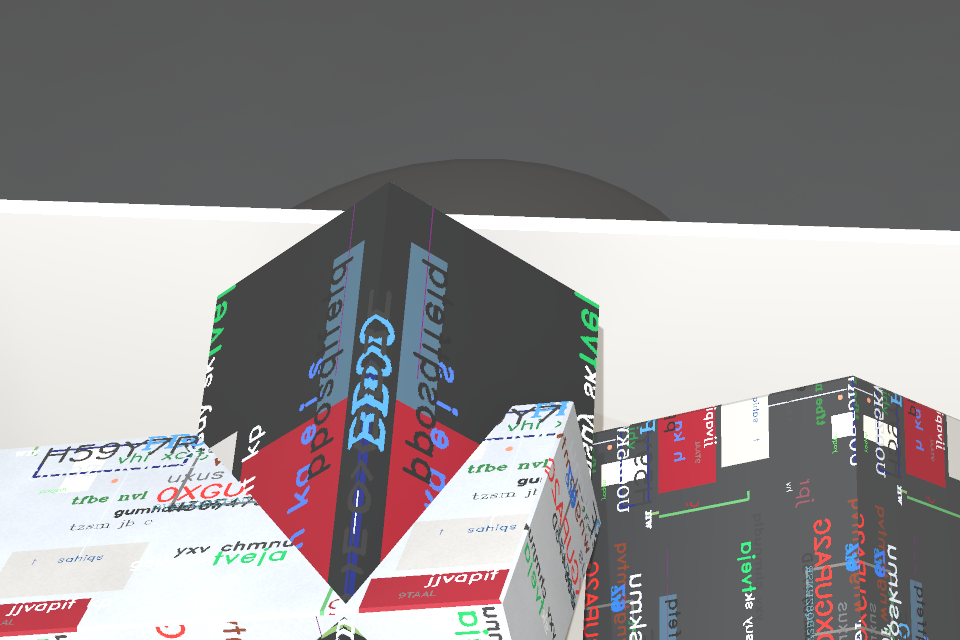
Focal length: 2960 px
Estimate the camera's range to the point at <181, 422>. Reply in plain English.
Relative to the camera, the point at <181, 422> sits at a depth of 89.2 cm.
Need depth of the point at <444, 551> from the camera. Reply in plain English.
The distance between the camera and the point at <444, 551> comes out to 69.6 cm.
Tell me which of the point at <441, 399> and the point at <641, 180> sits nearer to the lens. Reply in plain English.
In this photo, of the point at <441, 399> and the point at <641, 180>, the one closer to the camera is the point at <441, 399>.
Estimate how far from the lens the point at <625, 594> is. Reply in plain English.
Along the camera's viewing axis, the point at <625, 594> is 75.5 cm out.
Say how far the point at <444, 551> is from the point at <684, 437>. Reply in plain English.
The distance separating the point at <444, 551> and the point at <684, 437> is roughly 8.8 cm.
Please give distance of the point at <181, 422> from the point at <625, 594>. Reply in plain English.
Taking depth into account, the point at <181, 422> and the point at <625, 594> are 19.2 cm apart.
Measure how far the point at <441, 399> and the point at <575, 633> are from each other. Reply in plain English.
The vector from the point at <441, 399> to the point at <575, 633> has a length of 6.7 cm.
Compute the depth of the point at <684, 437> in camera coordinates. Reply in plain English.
The distance between the lens and the point at <684, 437> is 75.5 cm.
